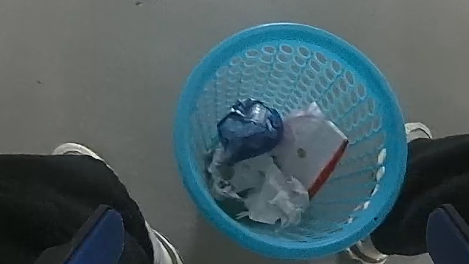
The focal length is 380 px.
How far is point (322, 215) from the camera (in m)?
0.510
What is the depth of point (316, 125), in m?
0.535
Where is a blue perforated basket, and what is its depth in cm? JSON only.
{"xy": [287, 65], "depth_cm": 51.0}
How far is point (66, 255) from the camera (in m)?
0.082
